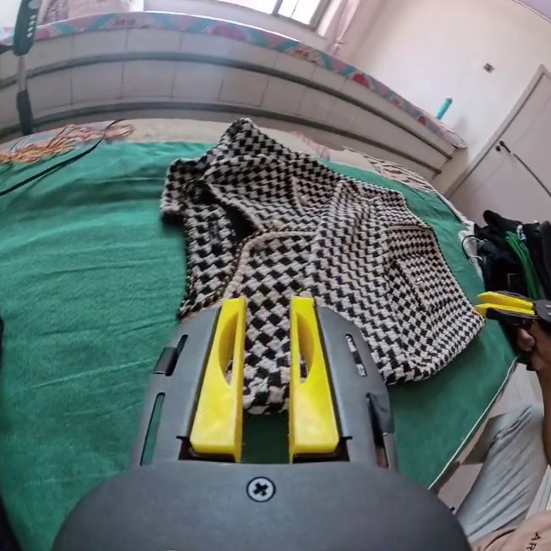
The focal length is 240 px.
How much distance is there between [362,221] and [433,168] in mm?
2838

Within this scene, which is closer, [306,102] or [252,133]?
[252,133]

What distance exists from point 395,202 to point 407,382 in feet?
2.140

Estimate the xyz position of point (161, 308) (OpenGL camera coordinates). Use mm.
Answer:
(-160, -44, -312)

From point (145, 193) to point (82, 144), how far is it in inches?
12.55

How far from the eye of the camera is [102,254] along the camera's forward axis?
0.330 m

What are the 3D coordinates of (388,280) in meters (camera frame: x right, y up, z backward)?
(0.249, -0.007, -0.500)

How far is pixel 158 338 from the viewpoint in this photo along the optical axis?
0.938 feet

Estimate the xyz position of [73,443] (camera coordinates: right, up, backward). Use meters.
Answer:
(-0.237, -0.187, -0.170)

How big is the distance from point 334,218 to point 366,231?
0.101m

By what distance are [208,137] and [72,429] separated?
2.622 feet

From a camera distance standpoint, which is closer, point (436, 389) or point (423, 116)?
point (436, 389)

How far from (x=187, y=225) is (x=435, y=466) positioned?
2.031 feet

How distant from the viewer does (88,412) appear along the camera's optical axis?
7.89 inches

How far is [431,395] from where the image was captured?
379mm

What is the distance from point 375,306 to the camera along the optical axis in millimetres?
425

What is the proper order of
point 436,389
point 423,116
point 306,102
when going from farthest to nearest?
point 423,116
point 306,102
point 436,389

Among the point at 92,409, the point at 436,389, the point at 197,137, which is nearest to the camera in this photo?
the point at 92,409

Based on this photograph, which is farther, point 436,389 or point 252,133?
point 252,133

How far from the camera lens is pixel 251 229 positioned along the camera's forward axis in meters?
0.444

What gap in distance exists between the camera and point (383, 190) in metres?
0.786

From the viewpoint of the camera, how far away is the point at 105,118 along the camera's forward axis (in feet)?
3.059

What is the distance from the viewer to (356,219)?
22.19 inches
